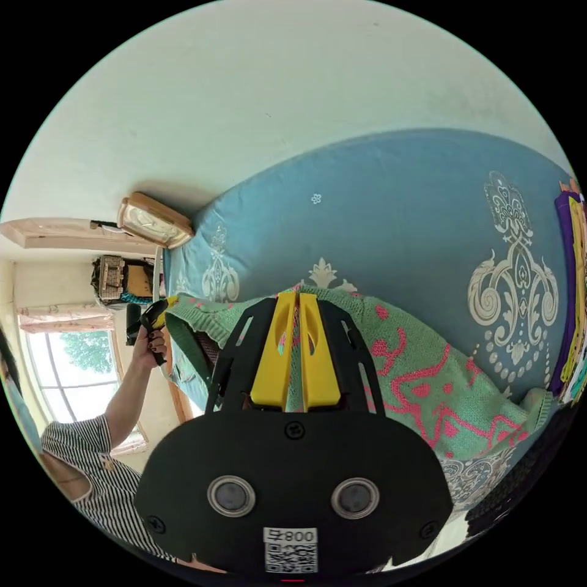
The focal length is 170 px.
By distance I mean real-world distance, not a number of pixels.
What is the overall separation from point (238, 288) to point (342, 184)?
349 millimetres

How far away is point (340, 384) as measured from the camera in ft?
0.212

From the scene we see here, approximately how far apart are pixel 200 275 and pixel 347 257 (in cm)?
53.5

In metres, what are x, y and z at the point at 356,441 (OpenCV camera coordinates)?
(0.019, 0.044, 0.041)

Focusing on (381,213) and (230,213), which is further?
(230,213)

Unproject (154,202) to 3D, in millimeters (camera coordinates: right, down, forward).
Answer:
(-517, -357, 443)

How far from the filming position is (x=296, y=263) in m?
0.336

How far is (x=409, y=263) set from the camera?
0.223 m

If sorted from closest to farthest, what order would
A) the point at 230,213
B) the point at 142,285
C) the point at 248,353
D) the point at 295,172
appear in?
the point at 248,353 < the point at 295,172 < the point at 230,213 < the point at 142,285

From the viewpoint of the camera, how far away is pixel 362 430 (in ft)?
0.144

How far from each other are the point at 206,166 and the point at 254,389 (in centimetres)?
54.7

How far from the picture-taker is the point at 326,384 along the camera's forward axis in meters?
0.065

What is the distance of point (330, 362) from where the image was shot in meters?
0.074

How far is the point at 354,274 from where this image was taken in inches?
10.73

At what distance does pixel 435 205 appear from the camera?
18.8 centimetres

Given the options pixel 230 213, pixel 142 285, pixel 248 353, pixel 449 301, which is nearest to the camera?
pixel 248 353

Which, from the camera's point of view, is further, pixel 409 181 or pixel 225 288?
pixel 225 288

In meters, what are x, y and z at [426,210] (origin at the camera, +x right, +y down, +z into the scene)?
(0.203, -0.139, 0.198)

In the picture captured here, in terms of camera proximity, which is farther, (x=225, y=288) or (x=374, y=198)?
(x=225, y=288)

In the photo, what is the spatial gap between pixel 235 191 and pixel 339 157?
0.338 m

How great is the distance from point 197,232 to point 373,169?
642mm

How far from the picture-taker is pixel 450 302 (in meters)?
0.190

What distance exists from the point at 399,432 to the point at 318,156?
1.420ft
